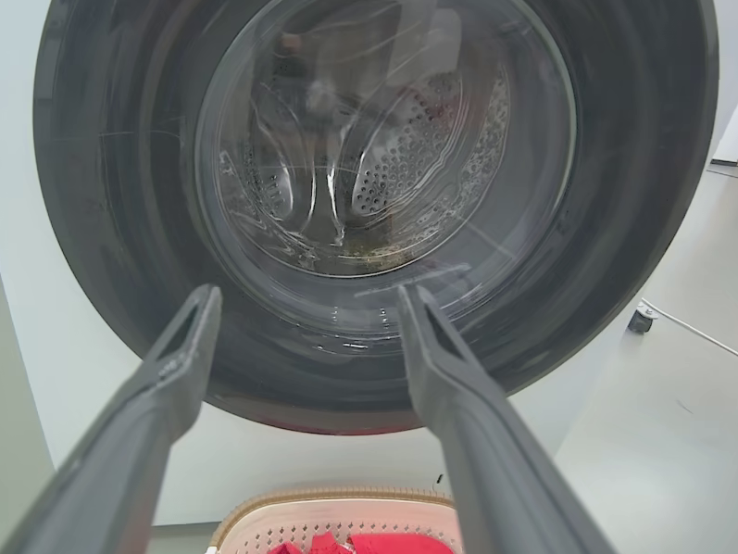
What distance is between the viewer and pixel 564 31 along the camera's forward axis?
0.321m

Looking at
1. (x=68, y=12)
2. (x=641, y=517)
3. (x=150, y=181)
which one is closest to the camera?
(x=68, y=12)

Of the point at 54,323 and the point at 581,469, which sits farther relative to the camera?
the point at 581,469

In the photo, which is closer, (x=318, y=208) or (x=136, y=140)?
(x=136, y=140)

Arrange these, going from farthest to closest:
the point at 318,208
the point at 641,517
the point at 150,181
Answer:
the point at 641,517, the point at 318,208, the point at 150,181

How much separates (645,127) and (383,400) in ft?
1.015

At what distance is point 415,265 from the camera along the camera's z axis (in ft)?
1.458

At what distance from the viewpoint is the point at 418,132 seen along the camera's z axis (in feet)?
1.240

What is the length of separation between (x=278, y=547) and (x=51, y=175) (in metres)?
0.420

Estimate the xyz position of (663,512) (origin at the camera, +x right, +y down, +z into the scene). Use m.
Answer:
(0.471, 0.379, 0.762)

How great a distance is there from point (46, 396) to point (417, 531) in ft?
1.359

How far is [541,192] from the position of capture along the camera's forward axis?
0.413 meters

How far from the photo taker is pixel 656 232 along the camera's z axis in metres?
0.416

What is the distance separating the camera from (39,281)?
12.80 inches

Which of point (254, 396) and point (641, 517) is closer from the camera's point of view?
point (254, 396)

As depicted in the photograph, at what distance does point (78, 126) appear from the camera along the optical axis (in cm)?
25.8

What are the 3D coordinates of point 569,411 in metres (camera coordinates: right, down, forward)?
(0.240, 0.163, 0.574)

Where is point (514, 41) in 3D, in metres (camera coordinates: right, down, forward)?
(0.101, -0.165, 0.330)

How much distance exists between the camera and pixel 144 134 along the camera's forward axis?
0.276 meters

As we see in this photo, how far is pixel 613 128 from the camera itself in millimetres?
368

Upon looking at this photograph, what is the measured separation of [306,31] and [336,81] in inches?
1.82

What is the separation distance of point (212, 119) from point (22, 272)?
199 millimetres

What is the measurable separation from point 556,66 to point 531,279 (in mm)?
181
